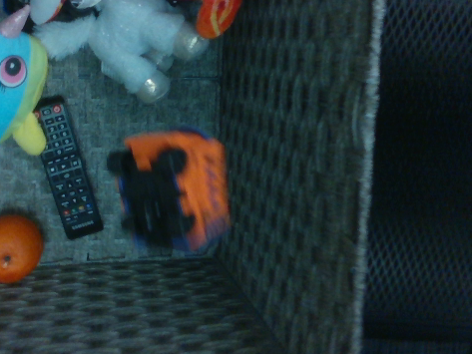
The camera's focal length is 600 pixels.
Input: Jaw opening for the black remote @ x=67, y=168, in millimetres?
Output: Just about 40 millimetres.
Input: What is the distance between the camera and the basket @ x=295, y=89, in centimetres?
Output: Roughly 49.6 centimetres.
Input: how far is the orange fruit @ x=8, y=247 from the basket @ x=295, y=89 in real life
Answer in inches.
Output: About 13.3 inches apart.
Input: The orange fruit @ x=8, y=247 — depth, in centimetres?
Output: It's 62.3 centimetres away.
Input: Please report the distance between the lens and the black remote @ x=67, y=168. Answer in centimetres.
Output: It's 65.8 centimetres away.
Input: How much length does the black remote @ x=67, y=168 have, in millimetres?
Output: Approximately 158 millimetres.
